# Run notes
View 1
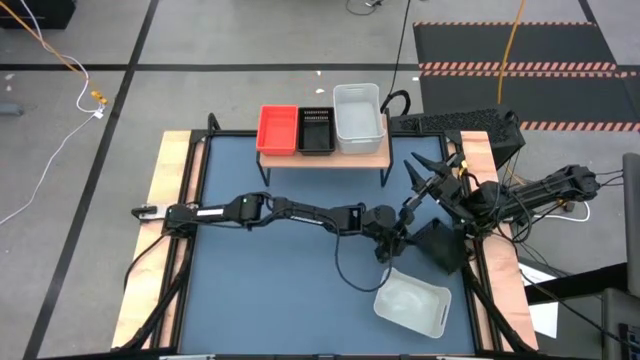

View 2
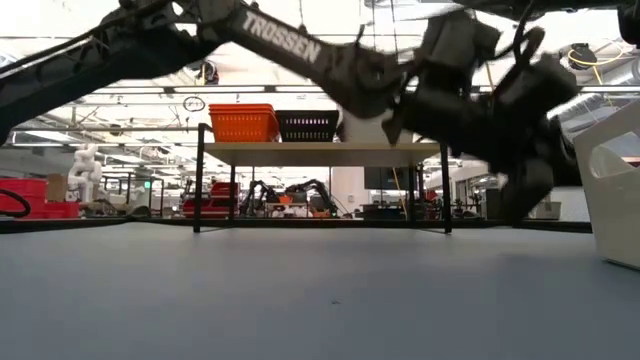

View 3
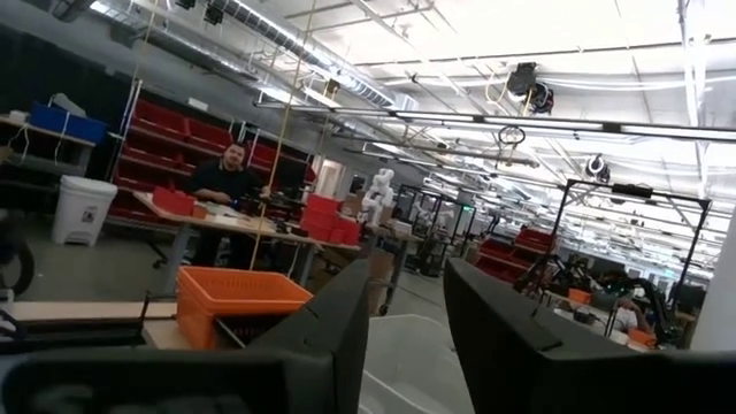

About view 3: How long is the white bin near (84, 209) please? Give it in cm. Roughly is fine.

approx. 57 cm

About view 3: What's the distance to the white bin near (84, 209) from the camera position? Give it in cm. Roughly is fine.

approx. 310 cm

